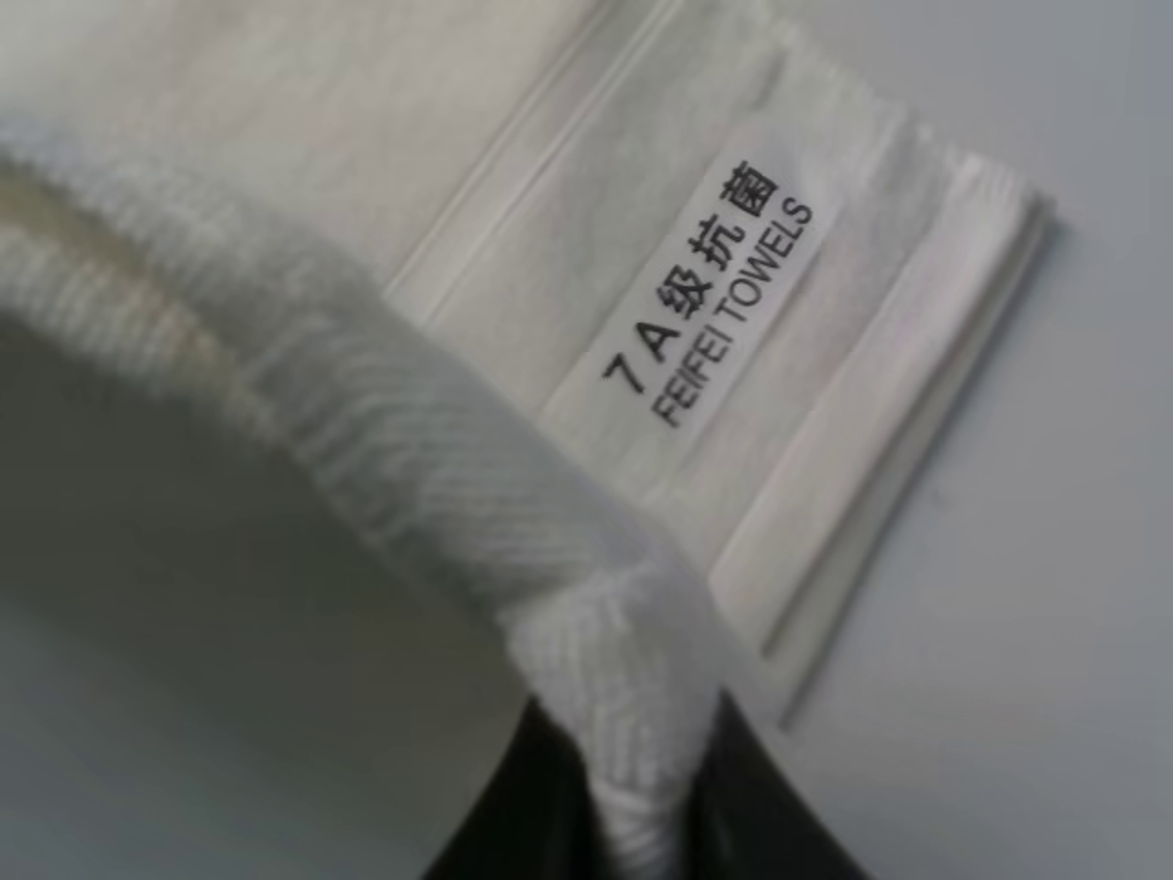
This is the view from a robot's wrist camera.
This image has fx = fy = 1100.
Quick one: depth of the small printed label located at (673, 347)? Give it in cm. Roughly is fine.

Roughly 24 centimeters.

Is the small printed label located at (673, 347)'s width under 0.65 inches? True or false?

False.

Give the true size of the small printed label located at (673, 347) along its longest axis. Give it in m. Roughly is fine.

Roughly 0.08 meters.

